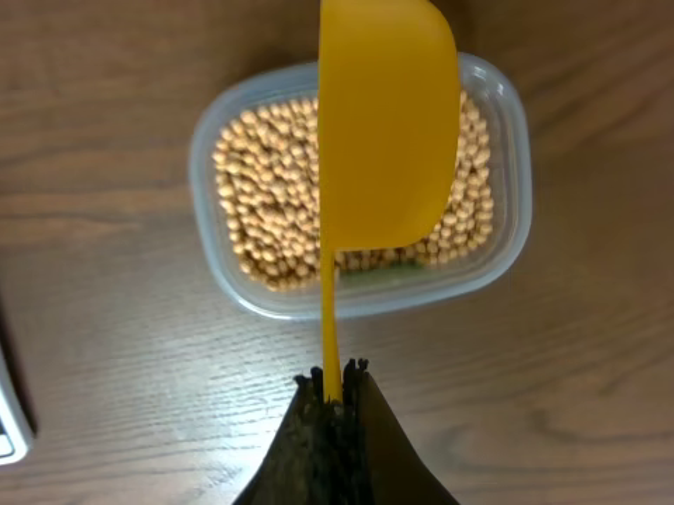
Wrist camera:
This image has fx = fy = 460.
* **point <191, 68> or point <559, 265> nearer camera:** point <191, 68>
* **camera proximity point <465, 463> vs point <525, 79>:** point <525, 79>
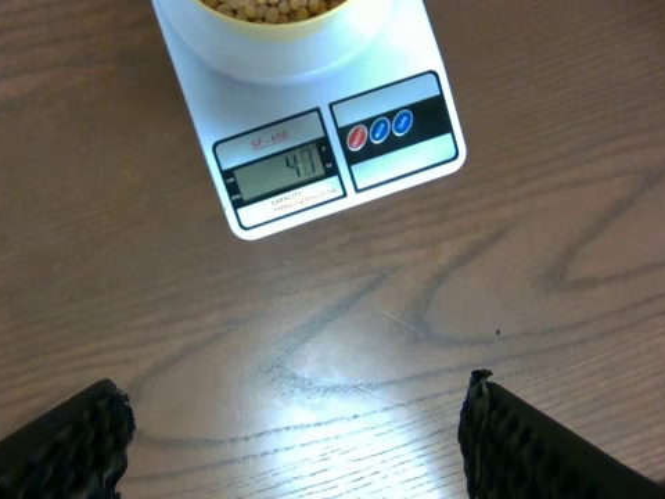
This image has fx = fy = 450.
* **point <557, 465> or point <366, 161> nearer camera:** point <557, 465>
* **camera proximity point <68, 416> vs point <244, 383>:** point <68, 416>
